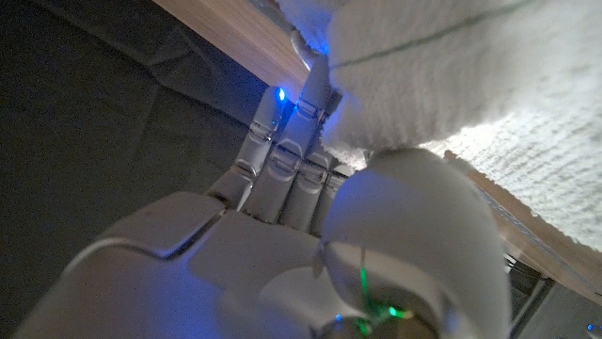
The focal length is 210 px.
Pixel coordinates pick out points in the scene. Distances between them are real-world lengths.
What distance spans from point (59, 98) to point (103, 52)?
0.327ft

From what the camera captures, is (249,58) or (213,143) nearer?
(249,58)

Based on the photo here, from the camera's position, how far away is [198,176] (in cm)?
40.5

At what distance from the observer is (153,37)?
34.8 centimetres

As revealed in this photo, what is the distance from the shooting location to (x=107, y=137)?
1.188ft

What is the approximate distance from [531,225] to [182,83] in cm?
53.9

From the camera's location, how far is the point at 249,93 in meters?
0.394

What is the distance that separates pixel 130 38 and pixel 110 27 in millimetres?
29

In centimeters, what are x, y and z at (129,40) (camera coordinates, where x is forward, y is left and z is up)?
(34.3, 28.7, 20.7)

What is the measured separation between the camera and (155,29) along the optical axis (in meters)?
0.347

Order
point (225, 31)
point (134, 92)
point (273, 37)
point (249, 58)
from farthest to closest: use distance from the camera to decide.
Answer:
point (134, 92) > point (249, 58) > point (225, 31) > point (273, 37)

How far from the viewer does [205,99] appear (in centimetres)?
38.1

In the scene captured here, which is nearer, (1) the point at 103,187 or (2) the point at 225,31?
(2) the point at 225,31

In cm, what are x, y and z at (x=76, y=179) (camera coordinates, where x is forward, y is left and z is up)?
(36.6, 39.9, -0.4)

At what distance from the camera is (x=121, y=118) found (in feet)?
1.184

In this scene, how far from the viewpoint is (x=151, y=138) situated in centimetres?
37.6

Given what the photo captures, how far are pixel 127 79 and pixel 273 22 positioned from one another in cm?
33.9

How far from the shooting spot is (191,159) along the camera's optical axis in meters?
0.396

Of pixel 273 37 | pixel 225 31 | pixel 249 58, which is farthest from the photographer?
pixel 249 58

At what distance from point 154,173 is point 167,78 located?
0.160m

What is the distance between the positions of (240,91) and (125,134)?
0.210 meters

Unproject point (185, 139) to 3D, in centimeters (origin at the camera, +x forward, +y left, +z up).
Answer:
(38.7, 22.0, 6.3)

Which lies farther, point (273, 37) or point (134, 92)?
point (134, 92)
